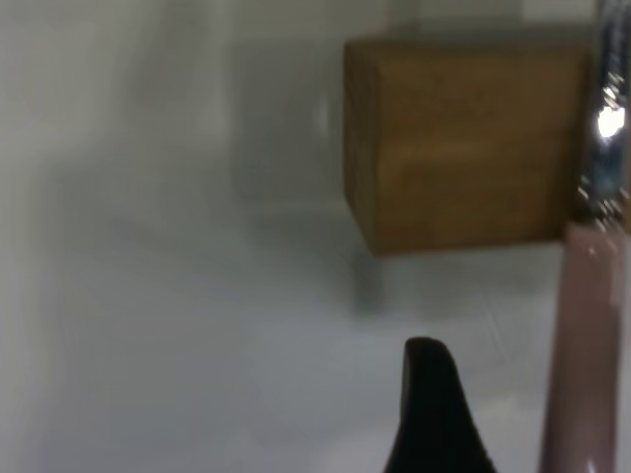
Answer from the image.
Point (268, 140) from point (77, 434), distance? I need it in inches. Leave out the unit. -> 3.4
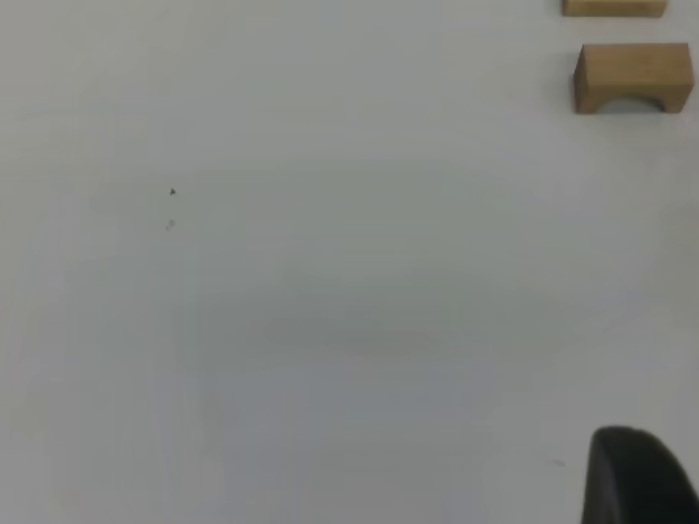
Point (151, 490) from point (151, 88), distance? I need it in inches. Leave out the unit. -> 10.1
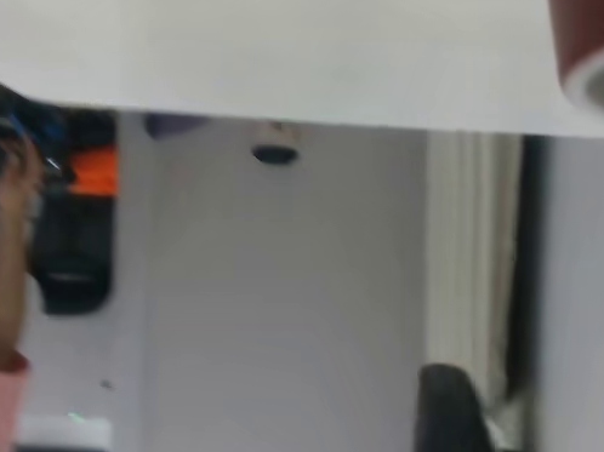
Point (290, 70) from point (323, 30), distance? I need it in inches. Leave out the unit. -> 3.3
